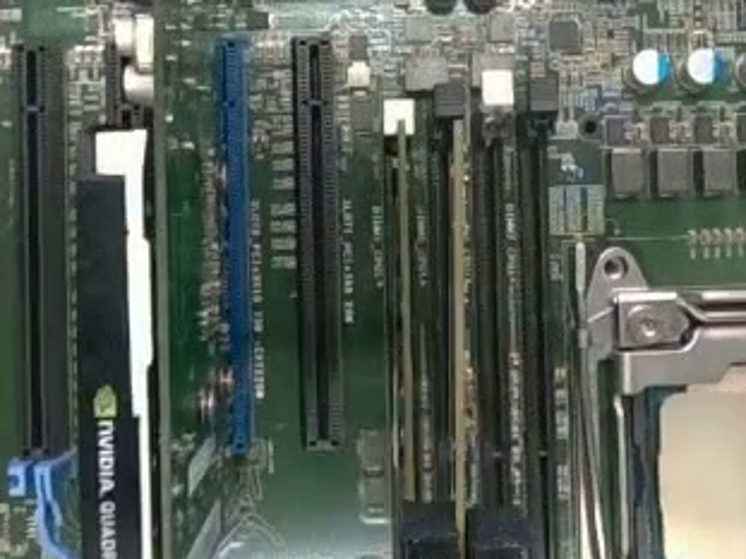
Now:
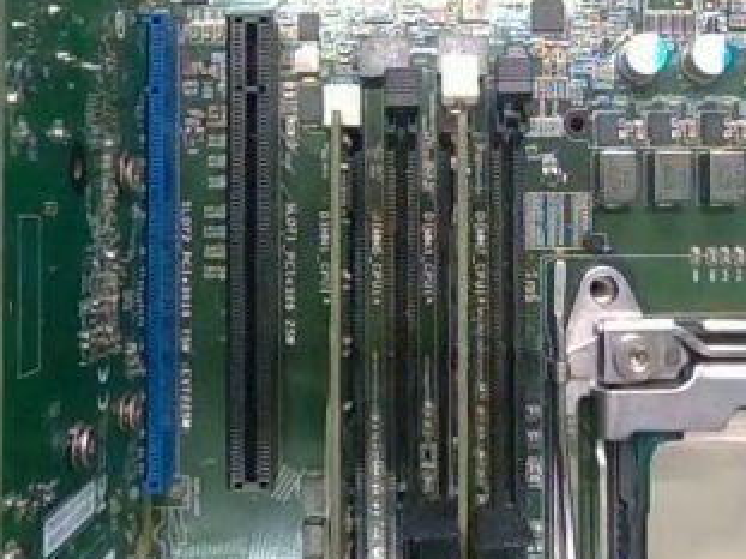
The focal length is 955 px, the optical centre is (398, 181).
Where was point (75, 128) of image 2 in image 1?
[195, 140]
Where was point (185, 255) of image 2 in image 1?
[255, 247]
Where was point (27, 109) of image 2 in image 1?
[174, 126]
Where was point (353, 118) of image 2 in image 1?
[411, 127]
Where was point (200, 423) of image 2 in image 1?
[272, 393]
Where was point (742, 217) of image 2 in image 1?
[730, 203]
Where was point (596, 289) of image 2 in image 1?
[609, 267]
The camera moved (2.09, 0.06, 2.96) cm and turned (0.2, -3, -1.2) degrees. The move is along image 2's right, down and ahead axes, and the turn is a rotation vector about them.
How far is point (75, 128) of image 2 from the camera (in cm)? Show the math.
Same point in image 1: (195, 140)
Lens distortion: small
Without the rotation = (195, 140) rotated by (-0.2, 3, 1.2) degrees = (248, 140)
Parallax in x = 248 - 75 = 173 px
Pixels from centre = 248 - 398 = -150 px
Depth = (focal length * move right - pixels from centre * move ahead) / parallax = (955 * 2.09 - (-150) * 2.96) / 173 = (1995.95 - (-444)) / 173 = 2439.95 / 173 = 14.1 cm
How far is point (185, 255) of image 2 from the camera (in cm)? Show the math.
Same point in image 1: (255, 247)
Lens distortion: small
Without the rotation = (255, 247) rotated by (-0.2, 3, 1.2) degrees = (304, 247)
Parallax in x = 304 - 185 = 119 px
Pixels from centre = 304 - 398 = -94 px
Depth = (focal length * move right - pixels from centre * move ahead) / parallax = (955 * 2.09 - (-94) * 2.96) / 119 = (1995.95 - (-278.24)) / 119 = 2274.19 / 119 = 19.1 cm
